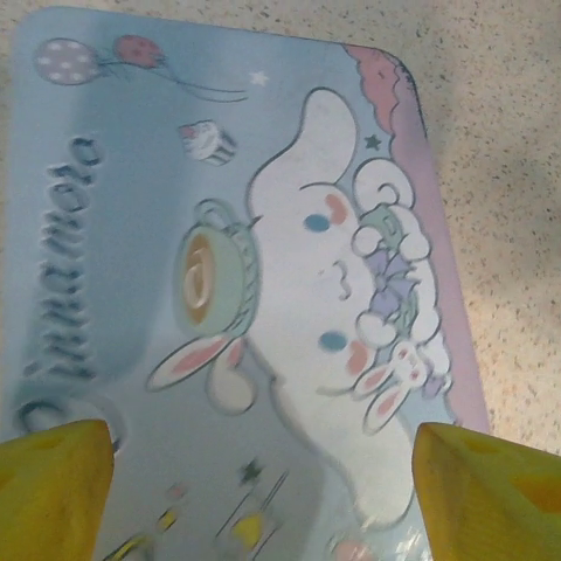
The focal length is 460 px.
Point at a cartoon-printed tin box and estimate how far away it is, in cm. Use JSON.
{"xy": [233, 289], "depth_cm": 12.1}
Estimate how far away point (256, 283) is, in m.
0.123
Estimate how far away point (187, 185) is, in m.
0.125
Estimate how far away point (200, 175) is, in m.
0.127
